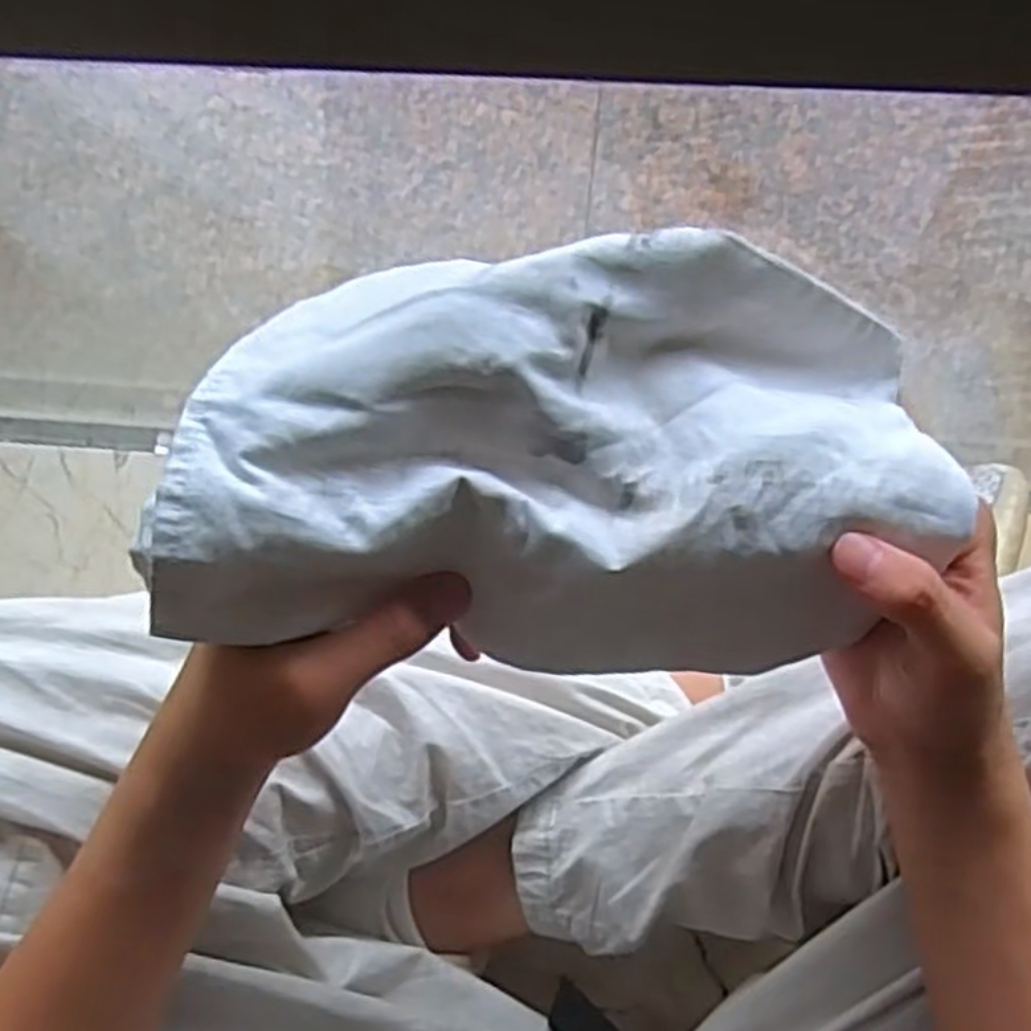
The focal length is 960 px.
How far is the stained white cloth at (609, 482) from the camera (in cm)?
30.8
